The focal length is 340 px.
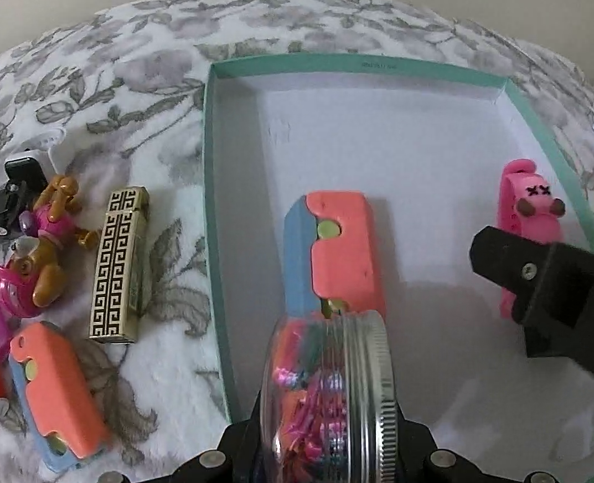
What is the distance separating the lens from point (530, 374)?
141 mm

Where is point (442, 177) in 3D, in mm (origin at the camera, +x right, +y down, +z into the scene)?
(88, -43, 196)

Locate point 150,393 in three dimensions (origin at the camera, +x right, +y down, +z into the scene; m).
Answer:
(-0.068, 0.066, 0.134)

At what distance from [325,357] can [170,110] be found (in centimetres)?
20.6

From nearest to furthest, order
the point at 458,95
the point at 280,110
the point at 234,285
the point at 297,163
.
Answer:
the point at 234,285, the point at 297,163, the point at 280,110, the point at 458,95

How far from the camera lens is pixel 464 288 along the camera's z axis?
6.37 inches

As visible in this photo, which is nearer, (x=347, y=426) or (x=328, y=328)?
(x=347, y=426)

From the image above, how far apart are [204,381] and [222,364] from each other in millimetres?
31

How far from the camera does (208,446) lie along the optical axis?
125mm

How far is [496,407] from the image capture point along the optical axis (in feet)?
0.436

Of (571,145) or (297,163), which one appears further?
(571,145)

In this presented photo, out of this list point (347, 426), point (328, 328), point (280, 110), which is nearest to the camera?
point (347, 426)

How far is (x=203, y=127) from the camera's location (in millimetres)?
164

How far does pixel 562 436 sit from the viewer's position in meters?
0.124

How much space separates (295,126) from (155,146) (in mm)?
89

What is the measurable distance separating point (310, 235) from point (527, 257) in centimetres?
9.0

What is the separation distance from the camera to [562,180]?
7.35 inches

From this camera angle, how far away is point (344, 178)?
0.622 ft

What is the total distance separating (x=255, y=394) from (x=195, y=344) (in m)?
0.036

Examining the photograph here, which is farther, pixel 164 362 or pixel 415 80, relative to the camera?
pixel 415 80

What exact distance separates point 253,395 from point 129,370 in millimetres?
62

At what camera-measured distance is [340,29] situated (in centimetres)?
28.0

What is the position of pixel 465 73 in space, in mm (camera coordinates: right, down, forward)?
(126, -140, 224)
